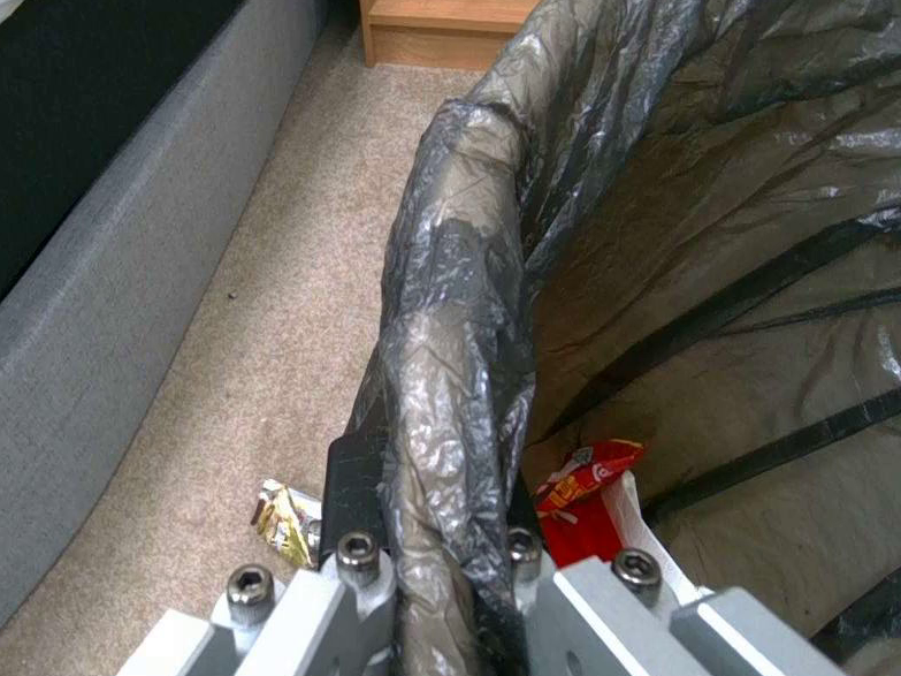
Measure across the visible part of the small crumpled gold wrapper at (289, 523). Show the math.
True size: about 5.4 cm
Opposite edges: (277, 551), (303, 495)
Size in pixels = sqrt((303 - 277)^2 + (551 - 495)^2) = 62 px
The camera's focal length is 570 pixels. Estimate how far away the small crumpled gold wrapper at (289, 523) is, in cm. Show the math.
Depth = focal length * true size / size in pixels = 570 * 5.4 / 62 = 49.6 cm
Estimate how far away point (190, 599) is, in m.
0.519
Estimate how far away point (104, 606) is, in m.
0.524
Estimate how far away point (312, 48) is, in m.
0.972
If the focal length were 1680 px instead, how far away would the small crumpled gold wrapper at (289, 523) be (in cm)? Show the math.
Depth = focal length * true size / size in pixels = 1680 * 5.4 / 62 = 146.3 cm
